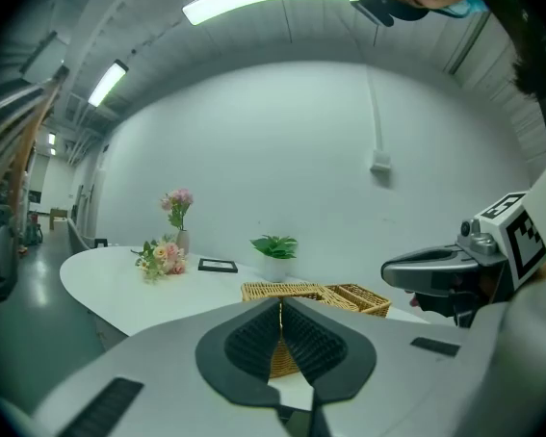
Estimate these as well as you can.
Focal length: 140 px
**the depth at the spot at (300, 271)?**
618mm from the camera.

**The spot at (353, 124) closer than 1000mm to the lens?**
yes

**Answer this for the image: the spot at (354, 221) closer to the camera than the spot at (325, 317)?**
no

**What is the true 3D distance from the spot at (299, 325) to the spot at (300, 271)?**
578mm or so.

**Which is farther away in this picture, the spot at (272, 169) or the spot at (299, 325)?**
Probably the spot at (272, 169).

